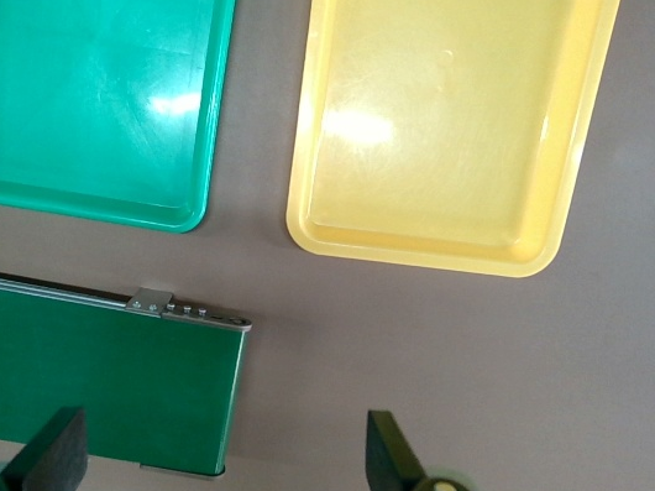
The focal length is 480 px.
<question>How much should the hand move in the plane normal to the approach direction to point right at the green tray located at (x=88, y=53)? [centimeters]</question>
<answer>left: 15.3 and up: 21.0</answer>
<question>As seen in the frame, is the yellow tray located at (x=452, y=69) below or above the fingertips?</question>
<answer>above</answer>
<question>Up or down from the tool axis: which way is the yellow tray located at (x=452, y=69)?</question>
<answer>up</answer>
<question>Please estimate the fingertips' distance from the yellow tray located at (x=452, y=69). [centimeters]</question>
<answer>41.5</answer>
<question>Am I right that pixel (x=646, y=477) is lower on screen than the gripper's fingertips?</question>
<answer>yes</answer>
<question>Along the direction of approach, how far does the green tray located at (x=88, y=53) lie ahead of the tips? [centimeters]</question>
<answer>31.8</answer>
